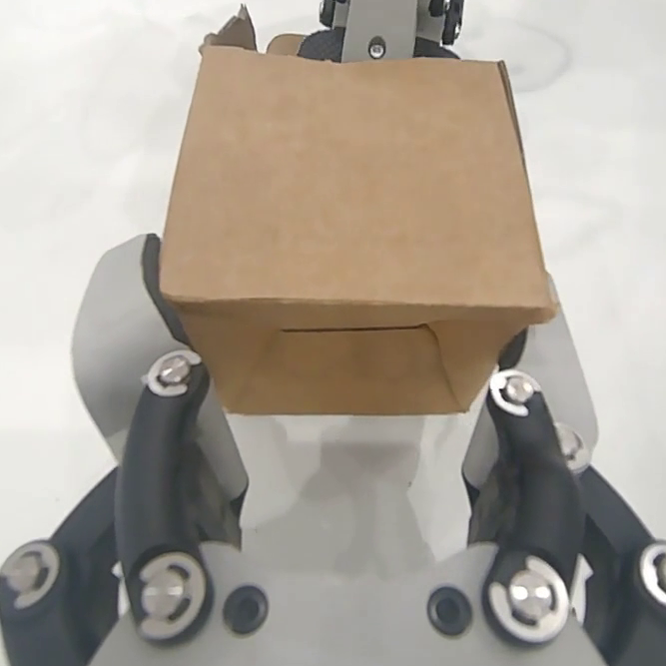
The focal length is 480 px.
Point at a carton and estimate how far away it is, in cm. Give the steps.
Location: (353, 187)
Edge pixels: (165, 226), (536, 226)
Apparent size = 536 − 165 = 371 px
Physical size ≈ 7.7 cm
Depth = focal length × physical size / apparent size = 480 × 7.7 / 371 = 10.0 cm
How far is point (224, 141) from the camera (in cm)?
10.7
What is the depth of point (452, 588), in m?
0.061
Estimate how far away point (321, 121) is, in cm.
11.2
